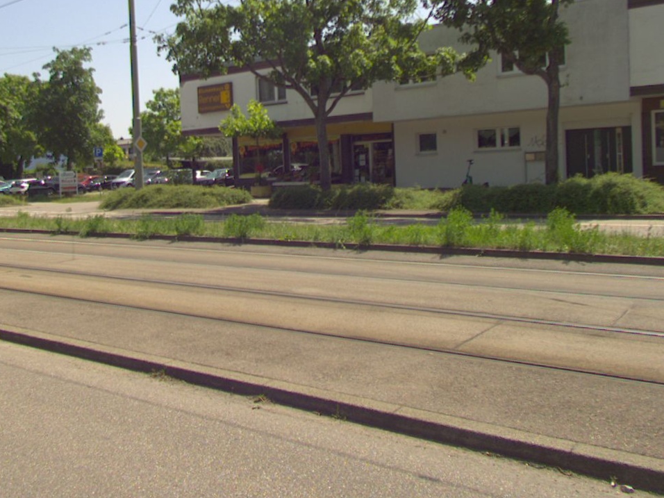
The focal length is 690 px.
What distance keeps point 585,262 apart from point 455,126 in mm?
22021

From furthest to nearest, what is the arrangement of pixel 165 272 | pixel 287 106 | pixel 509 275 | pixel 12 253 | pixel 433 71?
pixel 287 106 → pixel 433 71 → pixel 12 253 → pixel 165 272 → pixel 509 275

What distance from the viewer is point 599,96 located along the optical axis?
86.8ft

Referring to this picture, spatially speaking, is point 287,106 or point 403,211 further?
point 287,106

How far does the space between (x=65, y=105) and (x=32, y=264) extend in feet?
107

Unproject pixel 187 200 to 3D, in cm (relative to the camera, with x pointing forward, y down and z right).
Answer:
(2765, -188, -588)

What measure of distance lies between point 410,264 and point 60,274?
17.5ft

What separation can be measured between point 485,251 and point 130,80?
75.7 feet

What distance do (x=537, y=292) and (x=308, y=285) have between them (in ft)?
8.67

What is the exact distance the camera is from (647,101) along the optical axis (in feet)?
90.6

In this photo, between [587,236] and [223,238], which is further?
[223,238]

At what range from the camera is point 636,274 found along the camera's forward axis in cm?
930

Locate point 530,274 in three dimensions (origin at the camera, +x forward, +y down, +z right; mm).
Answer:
(9535, 294, 2500)

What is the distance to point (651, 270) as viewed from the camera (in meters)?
9.51

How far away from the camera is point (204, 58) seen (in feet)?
77.5

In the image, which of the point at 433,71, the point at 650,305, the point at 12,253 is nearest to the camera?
the point at 650,305

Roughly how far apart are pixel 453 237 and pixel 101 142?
36.5 m

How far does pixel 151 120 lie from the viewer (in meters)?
63.7

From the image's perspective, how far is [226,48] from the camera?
25.5 m

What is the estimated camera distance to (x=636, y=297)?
25.5 ft

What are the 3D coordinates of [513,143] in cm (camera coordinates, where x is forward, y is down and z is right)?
(3051, -437, 749)

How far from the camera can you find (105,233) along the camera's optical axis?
51.7 ft

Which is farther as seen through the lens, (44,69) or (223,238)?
(44,69)
